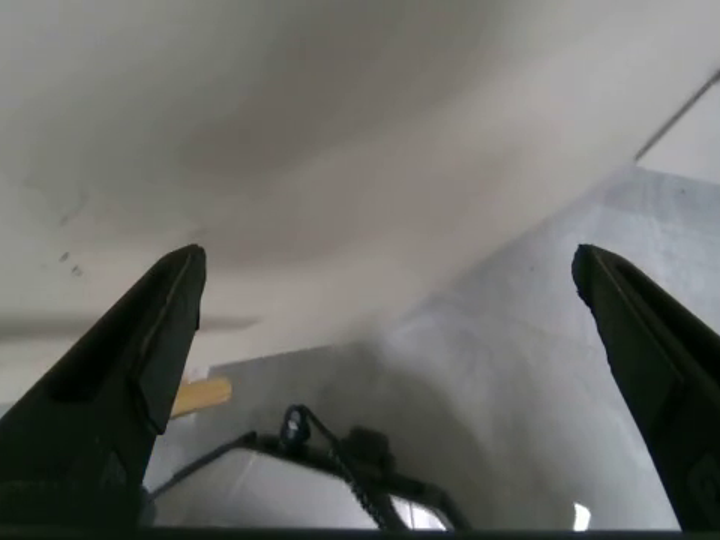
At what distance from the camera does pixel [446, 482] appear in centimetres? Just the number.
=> 73.0
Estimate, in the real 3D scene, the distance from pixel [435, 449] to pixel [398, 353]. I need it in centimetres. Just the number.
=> 15.2
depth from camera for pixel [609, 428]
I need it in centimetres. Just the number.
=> 67.9
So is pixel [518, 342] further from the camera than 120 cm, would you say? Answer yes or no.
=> no
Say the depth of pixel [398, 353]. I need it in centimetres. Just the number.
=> 75.9
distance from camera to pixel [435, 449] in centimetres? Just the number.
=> 73.8
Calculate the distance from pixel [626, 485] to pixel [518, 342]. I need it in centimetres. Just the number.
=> 23.3
